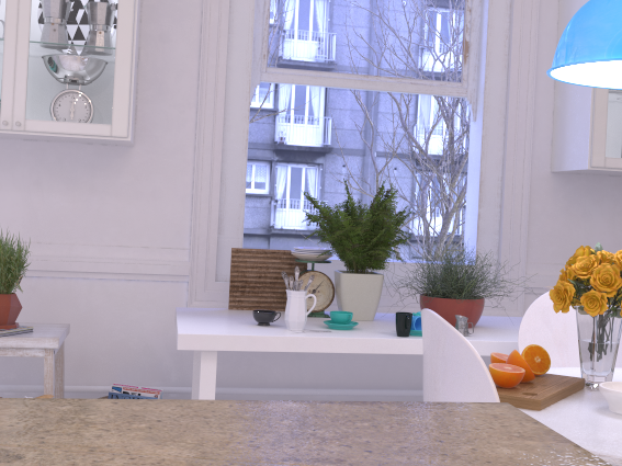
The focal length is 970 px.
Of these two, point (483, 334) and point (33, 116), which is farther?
point (33, 116)

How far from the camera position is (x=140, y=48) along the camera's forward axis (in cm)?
397

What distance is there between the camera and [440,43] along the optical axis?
4305mm

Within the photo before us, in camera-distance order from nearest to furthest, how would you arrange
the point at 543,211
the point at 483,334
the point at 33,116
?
the point at 483,334 → the point at 33,116 → the point at 543,211

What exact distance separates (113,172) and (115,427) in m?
3.23

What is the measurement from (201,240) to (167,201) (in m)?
0.21

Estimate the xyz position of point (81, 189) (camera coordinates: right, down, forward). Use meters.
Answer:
(-0.92, -0.18, 3.96)

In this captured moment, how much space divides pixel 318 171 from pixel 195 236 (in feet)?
11.6

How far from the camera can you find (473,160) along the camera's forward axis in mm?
4337

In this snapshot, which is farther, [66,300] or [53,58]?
[66,300]

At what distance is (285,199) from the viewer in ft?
24.4

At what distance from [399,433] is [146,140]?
10.8ft

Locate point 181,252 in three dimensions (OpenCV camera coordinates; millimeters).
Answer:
(-527, 80, 4020)

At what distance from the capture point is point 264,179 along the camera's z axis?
7415 mm

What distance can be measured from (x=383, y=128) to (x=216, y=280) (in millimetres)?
3716

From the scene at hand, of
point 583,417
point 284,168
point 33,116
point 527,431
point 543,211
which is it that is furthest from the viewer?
point 284,168

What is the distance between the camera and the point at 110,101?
3.57 meters

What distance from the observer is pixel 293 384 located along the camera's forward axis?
13.5 feet

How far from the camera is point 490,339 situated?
3.21 metres

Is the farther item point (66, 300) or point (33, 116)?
point (66, 300)

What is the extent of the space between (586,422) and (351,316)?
1420mm

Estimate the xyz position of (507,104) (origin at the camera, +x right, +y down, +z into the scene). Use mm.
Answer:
(864, -565, 4228)

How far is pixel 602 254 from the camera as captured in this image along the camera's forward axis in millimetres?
2309
